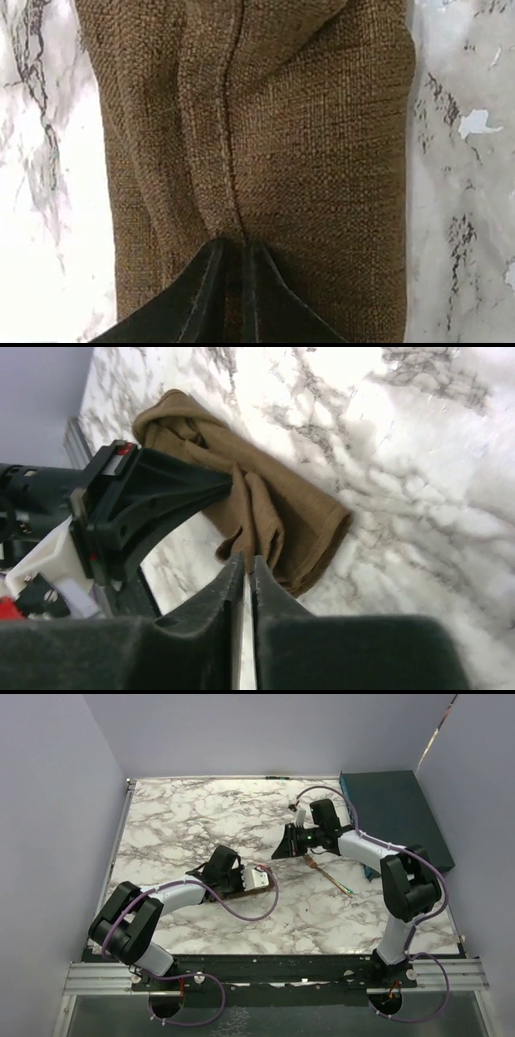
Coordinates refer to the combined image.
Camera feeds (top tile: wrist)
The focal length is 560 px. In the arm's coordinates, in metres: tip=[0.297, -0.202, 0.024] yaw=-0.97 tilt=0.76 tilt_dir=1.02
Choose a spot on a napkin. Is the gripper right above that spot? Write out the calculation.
Napkin: at (270, 50)
Spot straight below the gripper: (250, 242)
Error right in the image ≈ 0.014 m
Error up in the image ≈ 0.052 m
Image right, in the arm's axes = (cos(yaw), sin(yaw)) = (cos(-0.97), sin(-0.97)) = (0.565, -0.825)
Image up, in the arm's axes = (-sin(yaw), cos(yaw)) = (0.825, 0.565)
Move = error right × image right + error up × image up = 0.014 × (0.565, -0.825) + 0.052 × (0.825, 0.565) = (0.051, 0.018) m
New position = tip + move = (0.297, -0.202) + (0.051, 0.018) = (0.348, -0.184) m
Distance to move = √(0.051² + 0.018²) = 0.054 m
Lined up (within 0.02 m)? 0.054 ≥ 0.02, so no
